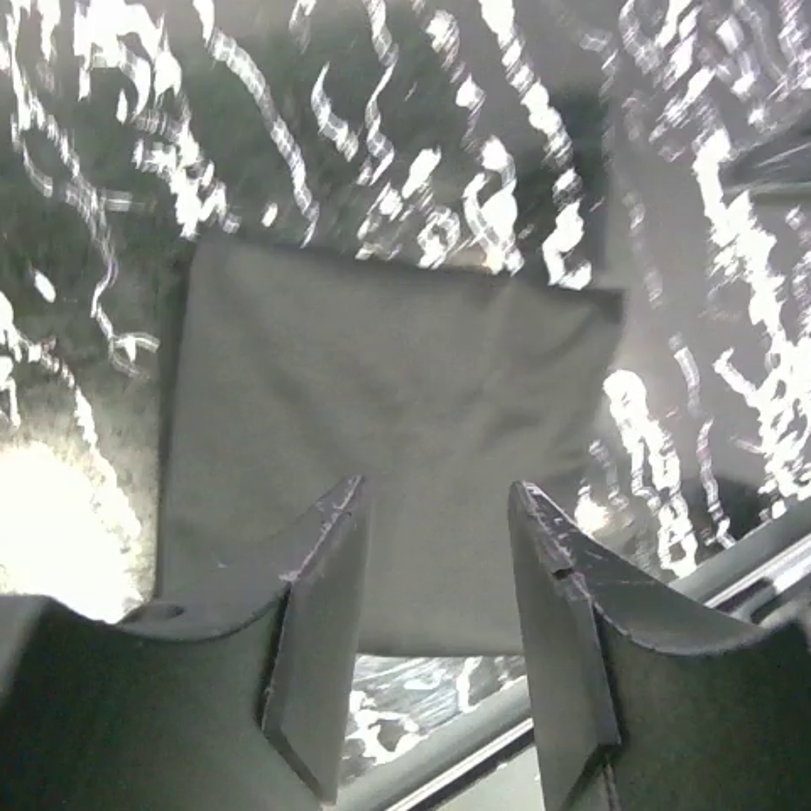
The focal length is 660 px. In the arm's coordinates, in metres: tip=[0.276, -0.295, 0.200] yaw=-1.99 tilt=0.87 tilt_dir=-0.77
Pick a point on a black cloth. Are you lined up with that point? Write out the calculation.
Black cloth: pixel (443, 384)
Where the gripper would land, going straight down: (295, 425)
Offset right in the image ≈ 0.077 m
Offset up in the image ≈ 0.021 m
Image right, in the arm's axes = (cos(yaw), sin(yaw)) = (cos(-1.99), sin(-1.99)) = (-0.407, -0.913)
Image up, in the arm's axes = (-sin(yaw), cos(yaw)) = (0.913, -0.407)
Move = offset right × image right + offset up × image up = 0.077 × (-0.407, -0.913) + 0.021 × (0.913, -0.407) = (-0.012, -0.079) m
Target = tip + move = (0.276, -0.295) + (-0.012, -0.079) = (0.264, -0.374) m
Distance to move = √((-0.012)² + (-0.079)²) = 0.080 m
Lined up (within 0.02 m)? 0.080 ≥ 0.02, so no
